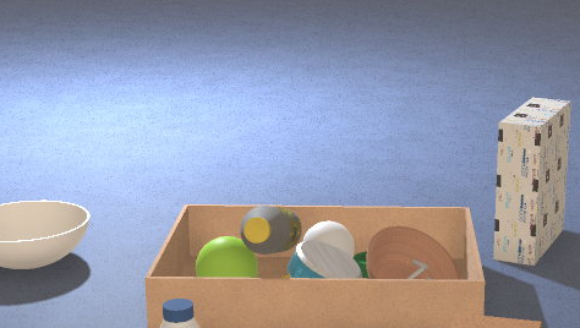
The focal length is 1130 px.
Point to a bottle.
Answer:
(271, 229)

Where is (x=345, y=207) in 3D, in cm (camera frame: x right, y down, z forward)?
(7.4, 5.8, 150.8)

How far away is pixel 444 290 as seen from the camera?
1257 millimetres

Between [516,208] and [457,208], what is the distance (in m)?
0.08

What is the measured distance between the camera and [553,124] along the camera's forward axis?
149.6cm

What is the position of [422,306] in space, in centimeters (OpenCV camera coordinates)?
(14.9, 16.0, 126.5)

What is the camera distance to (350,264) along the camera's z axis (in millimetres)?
1339

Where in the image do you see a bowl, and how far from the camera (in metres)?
(25,227), 1.609 metres

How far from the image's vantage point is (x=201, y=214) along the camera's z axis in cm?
152.7

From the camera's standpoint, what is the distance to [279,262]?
151.6 centimetres

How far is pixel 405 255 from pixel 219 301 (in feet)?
0.84

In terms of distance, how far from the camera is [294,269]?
131.4 cm

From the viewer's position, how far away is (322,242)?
1361 mm

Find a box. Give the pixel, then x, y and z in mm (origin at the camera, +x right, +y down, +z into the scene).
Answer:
[531, 180], at (315, 22, 1462)

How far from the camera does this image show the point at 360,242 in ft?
4.99

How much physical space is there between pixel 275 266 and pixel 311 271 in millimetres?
212
